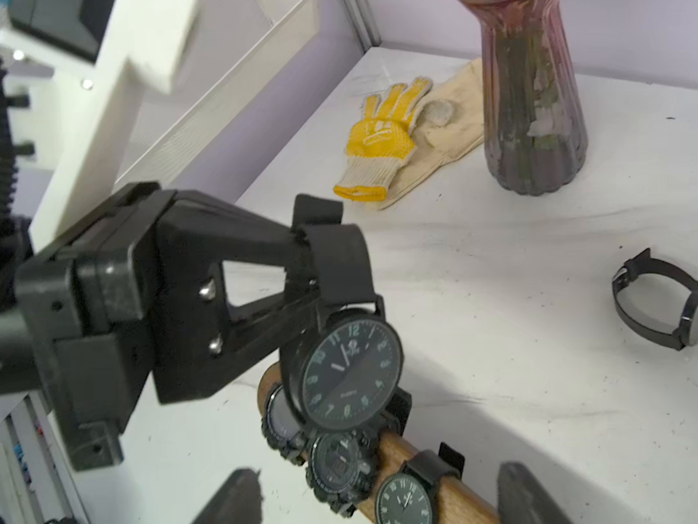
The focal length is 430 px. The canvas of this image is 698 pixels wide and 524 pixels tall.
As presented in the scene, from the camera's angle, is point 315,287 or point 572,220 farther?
point 572,220

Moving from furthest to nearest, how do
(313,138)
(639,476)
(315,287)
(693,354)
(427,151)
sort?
(313,138) > (427,151) > (693,354) > (639,476) > (315,287)

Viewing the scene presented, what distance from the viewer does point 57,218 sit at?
0.15 metres

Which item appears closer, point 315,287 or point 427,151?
point 315,287

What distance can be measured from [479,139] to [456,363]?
0.857ft

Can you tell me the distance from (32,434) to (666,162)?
0.79m

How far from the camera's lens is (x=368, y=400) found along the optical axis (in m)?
0.20

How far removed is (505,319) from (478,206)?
13.2cm

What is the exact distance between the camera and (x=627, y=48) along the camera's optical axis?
1.535 ft

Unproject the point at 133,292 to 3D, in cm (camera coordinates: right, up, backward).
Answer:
(-6.0, -0.7, -12.6)

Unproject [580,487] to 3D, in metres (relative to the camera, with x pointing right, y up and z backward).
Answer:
(0.169, -0.152, -0.312)

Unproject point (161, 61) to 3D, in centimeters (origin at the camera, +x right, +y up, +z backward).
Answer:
(-5.7, 5.8, -13.4)

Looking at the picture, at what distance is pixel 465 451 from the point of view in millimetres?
357

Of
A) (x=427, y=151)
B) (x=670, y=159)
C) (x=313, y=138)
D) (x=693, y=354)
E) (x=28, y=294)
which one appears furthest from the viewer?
(x=313, y=138)

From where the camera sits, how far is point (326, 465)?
305mm

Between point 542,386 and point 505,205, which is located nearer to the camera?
point 542,386

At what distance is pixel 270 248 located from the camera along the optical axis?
0.16m

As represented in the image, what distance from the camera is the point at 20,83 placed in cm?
14.2

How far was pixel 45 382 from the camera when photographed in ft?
0.42

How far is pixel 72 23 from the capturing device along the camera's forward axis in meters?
0.13

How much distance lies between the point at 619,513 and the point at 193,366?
30.4cm

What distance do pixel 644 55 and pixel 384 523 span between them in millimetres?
517

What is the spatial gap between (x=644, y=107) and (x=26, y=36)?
20.94 inches
